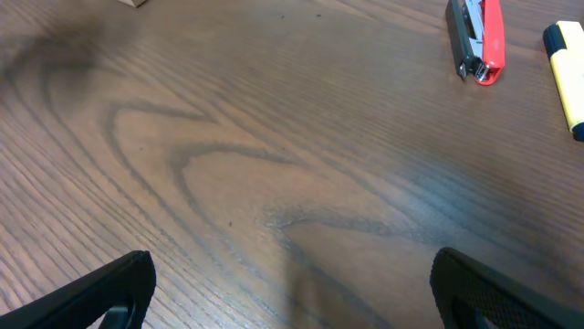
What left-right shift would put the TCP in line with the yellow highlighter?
The off-center distance of the yellow highlighter from the gripper centerline is 22.4 cm to the right.
